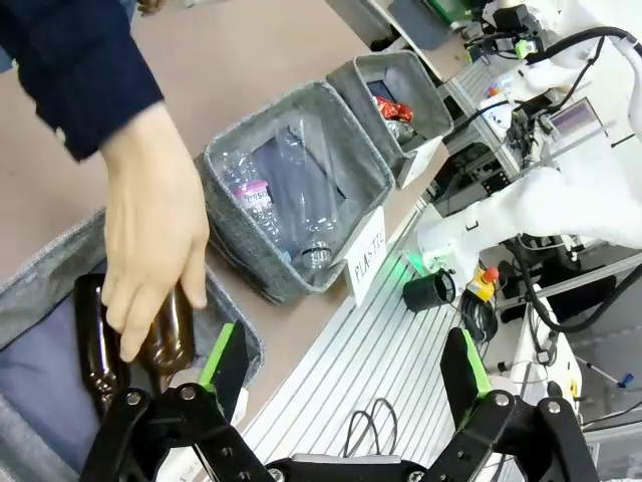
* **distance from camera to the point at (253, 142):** 522 millimeters
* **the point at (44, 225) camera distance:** 341 millimeters
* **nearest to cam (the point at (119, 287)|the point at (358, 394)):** the point at (119, 287)
